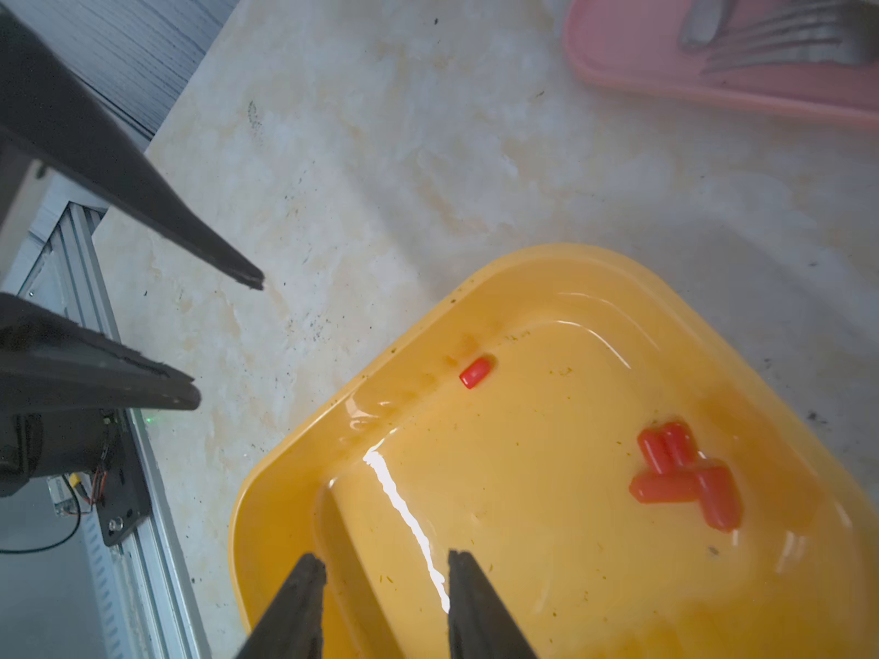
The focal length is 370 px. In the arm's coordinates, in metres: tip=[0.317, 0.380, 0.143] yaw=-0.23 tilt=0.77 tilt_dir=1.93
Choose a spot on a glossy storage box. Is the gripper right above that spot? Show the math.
Glossy storage box: at (422, 468)
Where the gripper would land: (498, 478)
Error right in the image ≈ -0.047 m
Error up in the image ≈ 0.001 m
Image right, in the arm's axes = (cos(yaw), sin(yaw)) = (cos(-0.23), sin(-0.23)) = (0.974, -0.228)
Image up, in the arm's axes = (-sin(yaw), cos(yaw)) = (0.228, 0.974)
Move = error right × image right + error up × image up = -0.047 × (0.974, -0.228) + 0.001 × (0.228, 0.974) = (-0.046, 0.012) m
New position = tip + move = (0.317, 0.380) + (-0.046, 0.012) = (0.271, 0.392) m
Distance to move = √((-0.046)² + 0.012²) = 0.048 m
Lined up (within 0.02 m)? 0.048 ≥ 0.02, so no
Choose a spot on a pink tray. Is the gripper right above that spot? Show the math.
Pink tray: at (620, 35)
Where the gripper would land: (498, 478)
Error right in the image ≈ 0.073 m
Error up in the image ≈ 0.219 m
Image right, in the arm's axes = (cos(yaw), sin(yaw)) = (cos(-0.23), sin(-0.23)) = (0.974, -0.228)
Image up, in the arm's axes = (-sin(yaw), cos(yaw)) = (0.228, 0.974)
Move = error right × image right + error up × image up = 0.073 × (0.974, -0.228) + 0.219 × (0.228, 0.974) = (0.121, 0.197) m
New position = tip + move = (0.317, 0.380) + (0.121, 0.197) = (0.438, 0.577) m
Distance to move = √(0.121² + 0.197²) = 0.231 m
Lined up (within 0.02 m)? 0.231 ≥ 0.02, so no
